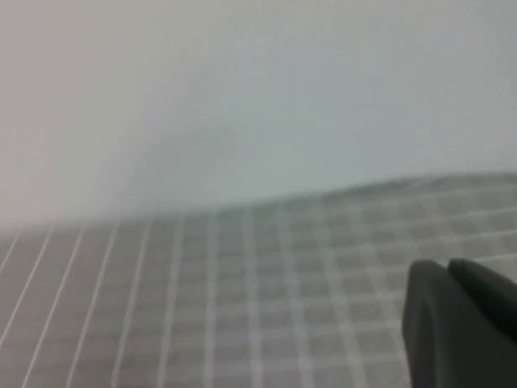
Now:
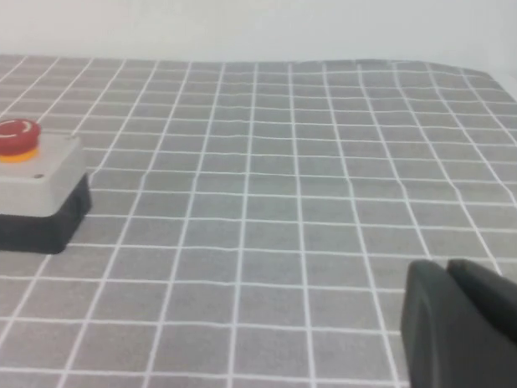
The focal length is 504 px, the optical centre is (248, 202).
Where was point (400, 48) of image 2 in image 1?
[433, 163]
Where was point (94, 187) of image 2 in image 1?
out of view
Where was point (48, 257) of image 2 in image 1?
out of view
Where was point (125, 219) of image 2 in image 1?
out of view
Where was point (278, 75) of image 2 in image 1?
[309, 218]
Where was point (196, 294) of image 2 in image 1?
out of view
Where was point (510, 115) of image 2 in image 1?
out of view
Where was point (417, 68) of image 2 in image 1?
[455, 182]
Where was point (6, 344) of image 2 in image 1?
out of view
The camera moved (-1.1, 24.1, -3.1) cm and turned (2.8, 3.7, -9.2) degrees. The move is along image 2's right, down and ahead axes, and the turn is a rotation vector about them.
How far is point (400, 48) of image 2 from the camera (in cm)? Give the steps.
In image 1: (433, 163)
Lens distortion: small
Corrected for the turn = (433, 163) rotated by (-2.8, -3.7, 9.2) degrees = (399, 215)
Disparity in y = 215 - 48 = 167 px
Pixels from centre = 215 - 202 = 13 px
Depth = (focal length × move down - pixels from centre × move ahead) / disparity = (504 × 24.1 - 13 × (-3.1)) / 167 = (12146.4 - (-40.3)) / 167 = 12186.7 / 167 = 73.0 cm
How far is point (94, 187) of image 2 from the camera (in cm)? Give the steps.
In image 1: out of view, so can't triangulate
Depth by eye ≈ 45.9 cm
